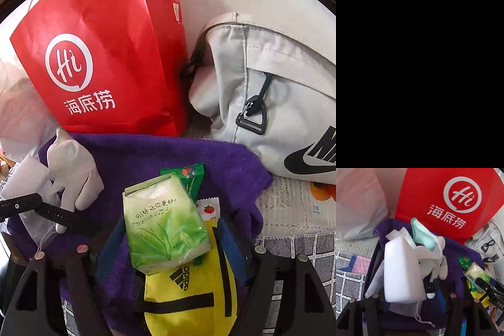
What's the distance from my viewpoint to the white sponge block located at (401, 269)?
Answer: Approx. 83 mm.
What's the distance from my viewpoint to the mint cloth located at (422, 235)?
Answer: Approx. 157 mm.
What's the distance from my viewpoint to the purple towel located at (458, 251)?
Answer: Approx. 241 mm.
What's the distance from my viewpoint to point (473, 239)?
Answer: Approx. 250 mm.
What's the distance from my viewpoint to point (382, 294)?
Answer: Approx. 76 mm.
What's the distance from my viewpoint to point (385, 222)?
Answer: Approx. 155 mm.
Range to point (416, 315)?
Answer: Approx. 115 mm.
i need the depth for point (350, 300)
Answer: Approx. 52 mm.
